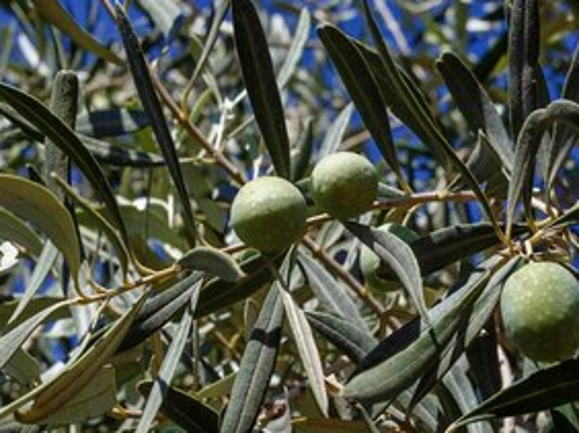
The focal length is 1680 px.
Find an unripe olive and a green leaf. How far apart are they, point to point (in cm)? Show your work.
Unripe olive: pixel (545, 312), depth ≈ 38.1 cm
Green leaf: pixel (157, 117), depth ≈ 42.8 cm
Offset across the image ≈ 9.9 cm
Depth offset = 42.8 − 38.1 = 4.7 cm
Straight-line distance = √(offset across the image² + depth offset²) = √(9.9² + 4.7²) = 11.0 cm
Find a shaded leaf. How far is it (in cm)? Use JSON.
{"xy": [259, 76], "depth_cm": 43.4}
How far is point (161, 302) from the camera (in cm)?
42.1
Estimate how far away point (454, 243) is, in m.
0.42
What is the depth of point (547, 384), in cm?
38.4
